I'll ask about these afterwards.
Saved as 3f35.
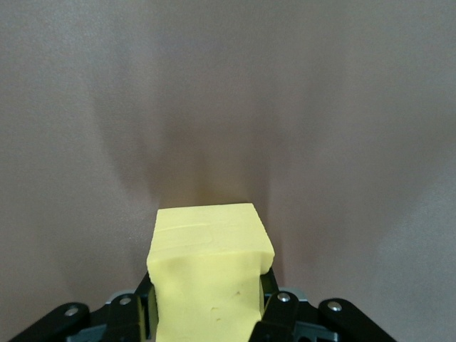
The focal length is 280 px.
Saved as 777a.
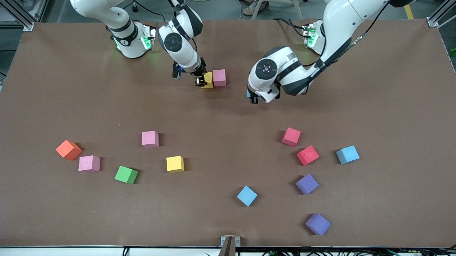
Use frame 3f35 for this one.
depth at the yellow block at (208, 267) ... 12.6 centimetres
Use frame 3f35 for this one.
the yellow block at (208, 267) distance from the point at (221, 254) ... 0.8 centimetres
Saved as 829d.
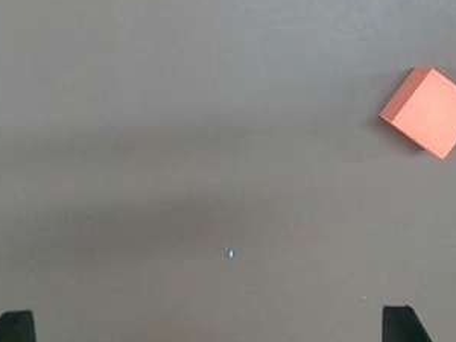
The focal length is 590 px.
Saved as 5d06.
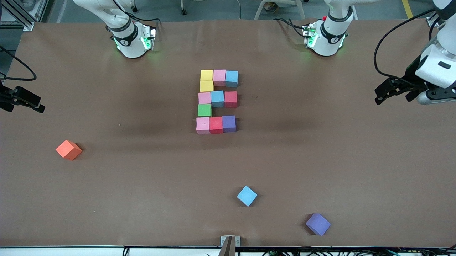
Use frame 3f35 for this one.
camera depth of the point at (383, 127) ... 18.4 centimetres
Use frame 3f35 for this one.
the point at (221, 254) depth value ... 12.5 centimetres
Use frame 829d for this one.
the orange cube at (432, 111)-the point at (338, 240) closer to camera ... the orange cube at (432, 111)
